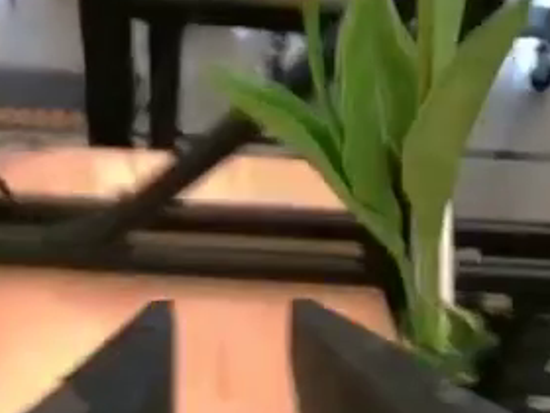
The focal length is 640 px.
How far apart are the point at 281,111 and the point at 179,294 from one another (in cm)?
26.6

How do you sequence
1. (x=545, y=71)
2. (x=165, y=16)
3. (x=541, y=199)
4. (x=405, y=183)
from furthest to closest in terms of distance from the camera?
(x=545, y=71) → (x=541, y=199) → (x=165, y=16) → (x=405, y=183)

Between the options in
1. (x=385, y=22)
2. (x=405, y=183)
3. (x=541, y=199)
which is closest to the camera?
(x=385, y=22)

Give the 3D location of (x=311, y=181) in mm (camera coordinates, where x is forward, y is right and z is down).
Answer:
(601, 30, -22)

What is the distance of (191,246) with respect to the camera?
48.6 cm

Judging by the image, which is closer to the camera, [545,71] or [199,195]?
[199,195]

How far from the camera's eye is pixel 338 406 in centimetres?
8.2

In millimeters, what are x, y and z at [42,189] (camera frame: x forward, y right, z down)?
(537, -205, -15)

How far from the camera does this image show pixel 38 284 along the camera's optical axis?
0.453 meters

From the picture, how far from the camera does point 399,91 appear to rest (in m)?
0.223

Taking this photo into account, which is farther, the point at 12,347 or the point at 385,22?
the point at 12,347

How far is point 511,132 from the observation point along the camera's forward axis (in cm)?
267.9

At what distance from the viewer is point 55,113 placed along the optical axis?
2.304 m

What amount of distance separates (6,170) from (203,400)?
30.5 centimetres

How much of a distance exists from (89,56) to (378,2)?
2.533ft

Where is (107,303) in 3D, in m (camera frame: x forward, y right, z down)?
(0.448, -0.122, 0.071)

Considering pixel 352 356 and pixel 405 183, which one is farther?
pixel 405 183

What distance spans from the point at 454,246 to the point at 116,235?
27.0 centimetres

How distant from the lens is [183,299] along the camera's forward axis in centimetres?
46.2

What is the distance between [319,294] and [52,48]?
104.62 inches

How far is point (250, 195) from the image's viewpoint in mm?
567

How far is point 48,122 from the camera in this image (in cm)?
223.7

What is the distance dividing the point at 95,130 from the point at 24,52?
2064mm
